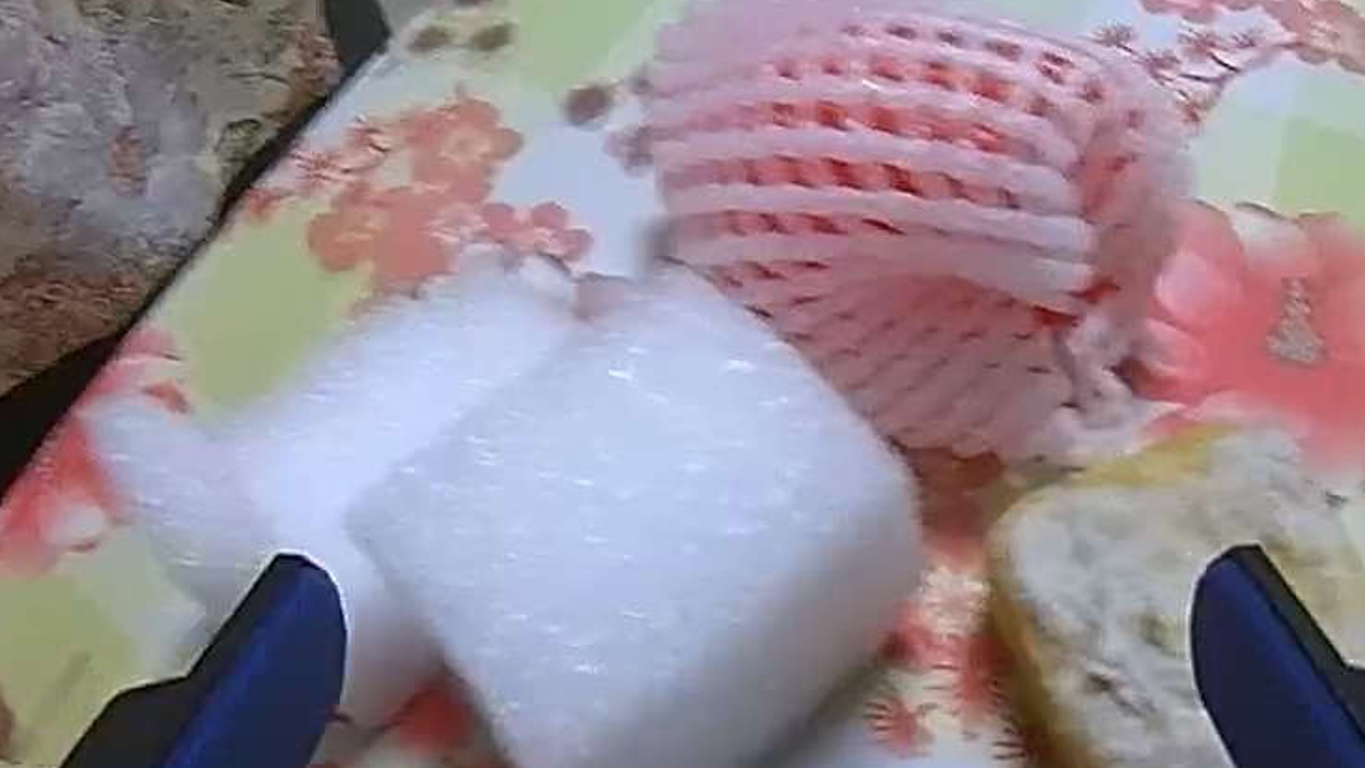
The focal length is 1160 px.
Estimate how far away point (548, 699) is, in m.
0.133
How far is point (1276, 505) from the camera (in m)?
0.166
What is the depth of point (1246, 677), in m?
0.096
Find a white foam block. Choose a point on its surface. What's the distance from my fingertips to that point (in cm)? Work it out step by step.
Where the fingertips would meet: pixel (776, 577), depth: about 12.9 cm
White foam block: pixel (663, 544), depth: about 14.2 cm
Ahead = object depth - fingertip depth = 14.2 - 12.9 = 1.3 cm
Right of the fingertips: about -1.4 cm
Down from the fingertips: about -0.1 cm
Straight-line distance = sqrt(ahead^2 + right^2 + down^2) = sqrt(1.3^2 + (-1.4)^2 + (-0.1)^2) = 1.9 cm
